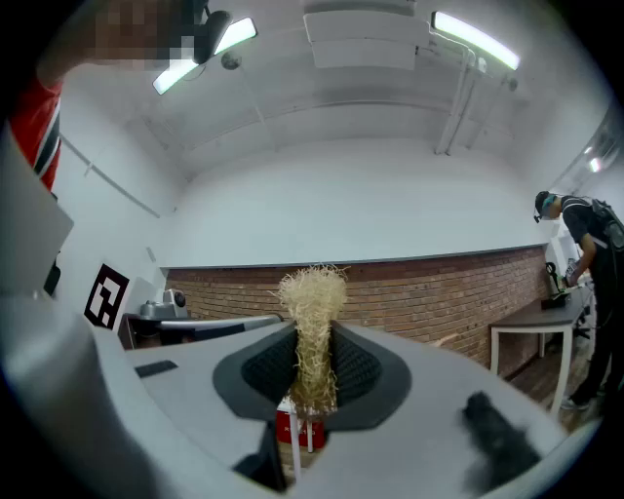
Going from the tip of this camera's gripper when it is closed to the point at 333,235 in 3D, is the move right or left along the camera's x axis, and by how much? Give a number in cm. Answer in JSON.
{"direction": "right", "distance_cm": 16.9}

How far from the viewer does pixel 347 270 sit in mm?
1217

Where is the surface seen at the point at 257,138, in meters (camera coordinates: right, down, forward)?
(-0.793, -1.549, 1.723)

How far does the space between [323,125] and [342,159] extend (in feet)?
1.964

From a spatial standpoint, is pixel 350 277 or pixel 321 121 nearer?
pixel 350 277

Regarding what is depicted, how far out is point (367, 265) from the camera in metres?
1.203

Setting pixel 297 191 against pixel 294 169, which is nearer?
pixel 297 191

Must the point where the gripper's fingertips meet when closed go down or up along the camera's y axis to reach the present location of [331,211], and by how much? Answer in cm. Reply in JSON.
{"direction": "up", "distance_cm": 39.3}

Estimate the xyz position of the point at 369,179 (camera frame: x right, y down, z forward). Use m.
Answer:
(0.555, -0.700, 1.368)

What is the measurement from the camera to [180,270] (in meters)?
1.557

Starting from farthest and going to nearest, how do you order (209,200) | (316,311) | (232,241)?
(209,200) > (232,241) > (316,311)

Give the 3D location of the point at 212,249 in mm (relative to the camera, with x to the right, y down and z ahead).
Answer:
(-1086, 13, 1389)

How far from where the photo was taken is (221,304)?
4.231ft

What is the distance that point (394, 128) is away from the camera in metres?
1.510

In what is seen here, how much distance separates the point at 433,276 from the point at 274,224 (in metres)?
1.504

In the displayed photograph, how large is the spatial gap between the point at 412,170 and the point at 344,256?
128.2cm

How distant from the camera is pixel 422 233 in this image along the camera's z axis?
1.075 meters

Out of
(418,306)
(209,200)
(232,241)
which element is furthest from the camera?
(209,200)

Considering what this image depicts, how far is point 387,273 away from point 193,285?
207.1 centimetres

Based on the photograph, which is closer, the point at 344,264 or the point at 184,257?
the point at 344,264

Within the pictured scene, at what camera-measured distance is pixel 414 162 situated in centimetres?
137.8

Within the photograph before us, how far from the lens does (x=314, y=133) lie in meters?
1.677

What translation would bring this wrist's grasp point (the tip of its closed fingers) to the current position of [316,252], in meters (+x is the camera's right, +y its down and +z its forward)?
(0.024, -0.020, 1.066)

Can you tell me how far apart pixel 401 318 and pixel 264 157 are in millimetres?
2432

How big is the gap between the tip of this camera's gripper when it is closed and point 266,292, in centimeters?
127.7

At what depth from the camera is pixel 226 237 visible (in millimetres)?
1411

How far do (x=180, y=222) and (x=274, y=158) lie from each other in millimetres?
1636
